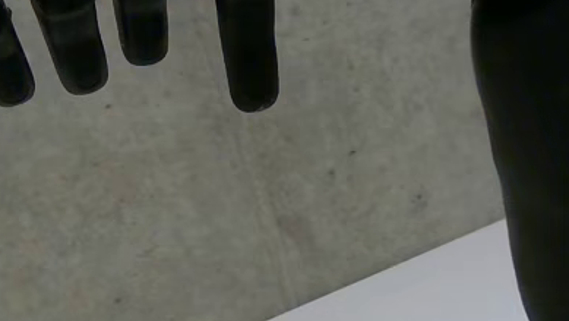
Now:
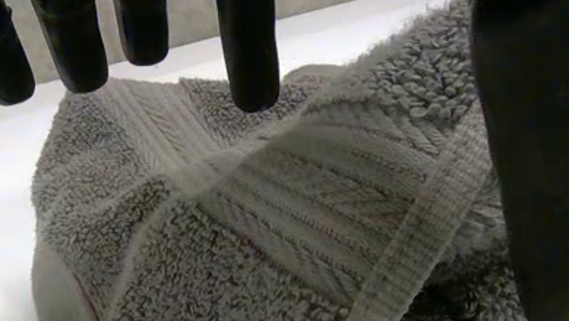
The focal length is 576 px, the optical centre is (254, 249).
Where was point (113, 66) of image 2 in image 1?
[286, 318]
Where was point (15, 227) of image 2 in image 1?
out of view
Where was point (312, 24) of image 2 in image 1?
[474, 263]
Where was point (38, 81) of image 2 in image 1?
out of view
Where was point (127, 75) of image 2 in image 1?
out of view
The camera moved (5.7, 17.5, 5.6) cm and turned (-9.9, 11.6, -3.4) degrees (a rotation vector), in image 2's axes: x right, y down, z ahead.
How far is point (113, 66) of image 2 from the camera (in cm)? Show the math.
Match in image 1: (286, 318)
Lens distortion: small
Without the rotation = (286, 318) rotated by (9.9, -11.6, 3.4) degrees = (167, 216)
Shift in y = 216 - 66 = 150 px
Pixels from centre = 216 - 249 = -33 px
Depth = (focal length · move down - pixels from centre · move ahead) / shift = (576 · 17.5 - (-33) · 5.6) / 150 = (10080 - (-184.8)) / 150 = 10264.8 / 150 = 68.4 cm
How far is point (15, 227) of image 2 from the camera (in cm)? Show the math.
Match in image 1: out of view, so can't triangulate
Depth by eye ≈ 28.8 cm
